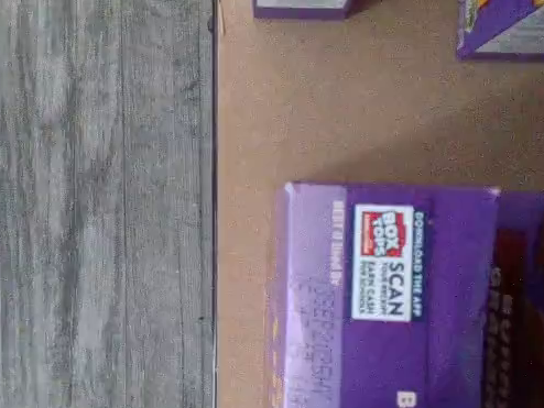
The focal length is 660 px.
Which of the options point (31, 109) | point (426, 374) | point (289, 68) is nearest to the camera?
point (426, 374)

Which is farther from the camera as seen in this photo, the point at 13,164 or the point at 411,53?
the point at 13,164

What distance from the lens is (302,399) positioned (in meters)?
0.142

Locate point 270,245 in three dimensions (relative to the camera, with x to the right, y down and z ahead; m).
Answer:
(-0.001, 0.022, 0.345)

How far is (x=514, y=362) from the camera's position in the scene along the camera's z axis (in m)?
0.264

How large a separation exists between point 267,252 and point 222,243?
0.023m

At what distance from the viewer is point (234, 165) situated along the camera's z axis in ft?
1.130

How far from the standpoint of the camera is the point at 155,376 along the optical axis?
0.414 meters

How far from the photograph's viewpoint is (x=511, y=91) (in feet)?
1.134

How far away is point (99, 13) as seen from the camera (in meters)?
0.409

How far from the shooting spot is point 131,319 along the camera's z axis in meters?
0.413

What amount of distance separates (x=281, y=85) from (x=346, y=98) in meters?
0.034

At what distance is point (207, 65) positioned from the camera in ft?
1.351

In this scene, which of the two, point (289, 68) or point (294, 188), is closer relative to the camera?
point (294, 188)

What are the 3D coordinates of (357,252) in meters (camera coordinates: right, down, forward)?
(0.018, 0.010, 0.141)

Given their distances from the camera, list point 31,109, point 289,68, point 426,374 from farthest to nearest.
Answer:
point 31,109 > point 289,68 > point 426,374

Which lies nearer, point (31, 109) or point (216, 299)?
point (216, 299)

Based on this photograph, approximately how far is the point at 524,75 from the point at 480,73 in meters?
0.023

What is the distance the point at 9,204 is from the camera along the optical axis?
40.9 centimetres

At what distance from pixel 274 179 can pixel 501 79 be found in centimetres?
12.7

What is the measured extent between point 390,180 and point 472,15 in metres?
0.088

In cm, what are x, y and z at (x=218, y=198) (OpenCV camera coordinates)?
(-2.8, -0.3, 34.5)
